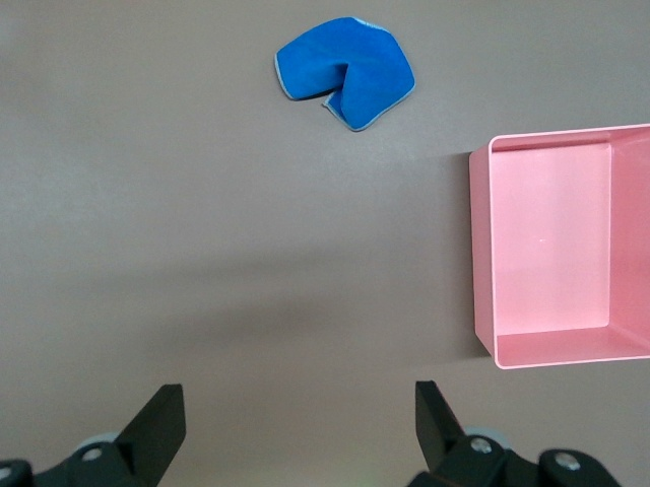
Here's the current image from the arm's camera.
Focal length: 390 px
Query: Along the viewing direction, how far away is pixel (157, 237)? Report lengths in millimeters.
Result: 630 mm
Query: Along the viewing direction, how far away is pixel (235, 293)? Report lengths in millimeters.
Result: 641 mm
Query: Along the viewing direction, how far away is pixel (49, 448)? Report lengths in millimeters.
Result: 680 mm
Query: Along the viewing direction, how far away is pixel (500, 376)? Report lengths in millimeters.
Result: 656 mm
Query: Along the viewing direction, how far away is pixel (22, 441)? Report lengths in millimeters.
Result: 678 mm
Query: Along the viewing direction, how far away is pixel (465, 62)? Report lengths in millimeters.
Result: 592 mm
